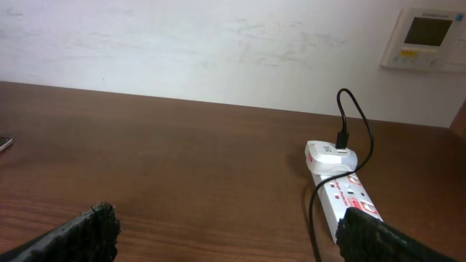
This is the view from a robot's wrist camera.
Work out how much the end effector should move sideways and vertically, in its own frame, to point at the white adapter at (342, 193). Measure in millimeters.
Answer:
153 millimeters right / 143 millimeters down
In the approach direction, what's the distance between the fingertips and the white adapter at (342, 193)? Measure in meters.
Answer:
0.189 meters
